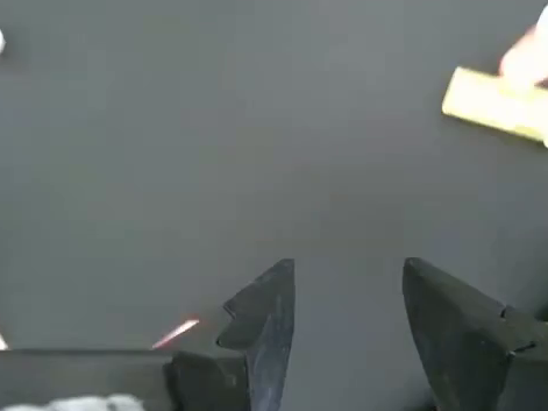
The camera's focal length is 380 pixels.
More than 0.3 m between the camera and the yellow bottle at (517,107)?
nope
0.3 m — is the spot at (332,316) closer than that to the camera?
yep
Compute the depth of the spot at (396,213) in camera coordinates. Give it in m. No need to be exact. Just the number.
0.21
Kindly provide the distance between the yellow bottle at (517,107) and the spot at (426,14). Give it in m. No need to be exact. Just the number.
0.07
What's the distance to the spot at (426,14) from the camera position, in m? No need to be exact. Just the number.
0.20
Estimate depth: the spot at (91,71). Give it in m. No need to be exact. Just the number.
0.25
Would you say the spot at (253,35) lies more than 0.1 m from where the camera is?
yep
